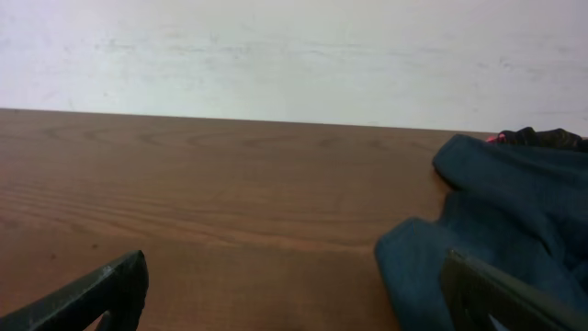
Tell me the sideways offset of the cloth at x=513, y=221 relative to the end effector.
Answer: right 24 centimetres
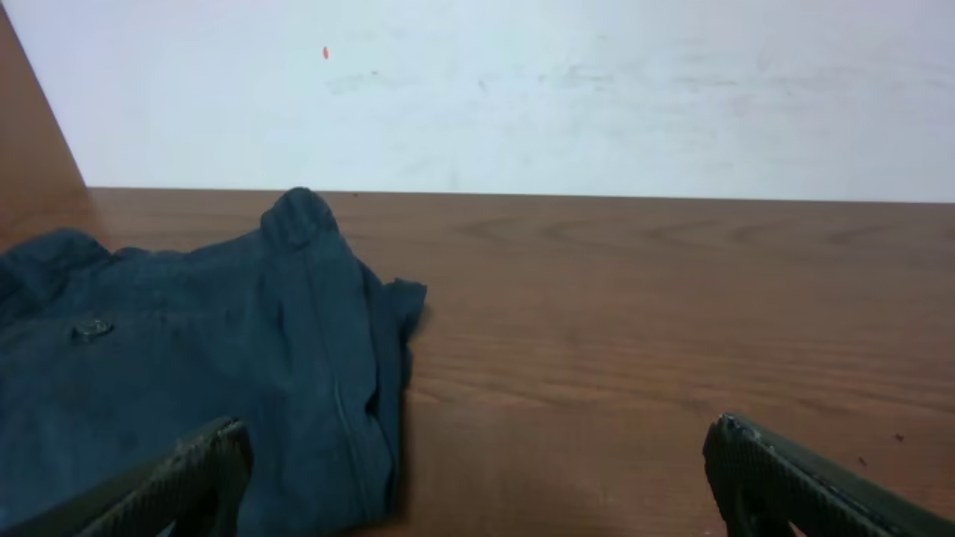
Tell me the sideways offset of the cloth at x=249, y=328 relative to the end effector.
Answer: left 14 centimetres
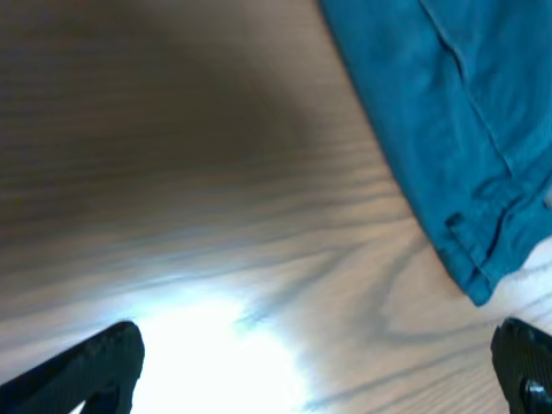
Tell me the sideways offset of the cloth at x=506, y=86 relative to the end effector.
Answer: right 12 centimetres
